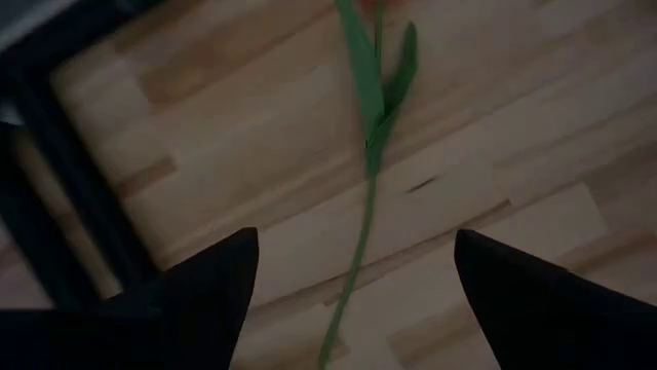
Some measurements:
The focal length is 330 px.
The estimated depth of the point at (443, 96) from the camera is 22.7 cm.
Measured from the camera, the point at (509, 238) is 23.5 cm away.
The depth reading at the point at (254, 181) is 24.3 cm.
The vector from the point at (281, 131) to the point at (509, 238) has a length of 17.9 cm.
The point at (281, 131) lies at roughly 23.8 cm from the camera.
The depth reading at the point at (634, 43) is 21.5 cm.
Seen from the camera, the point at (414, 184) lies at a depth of 23.5 cm.
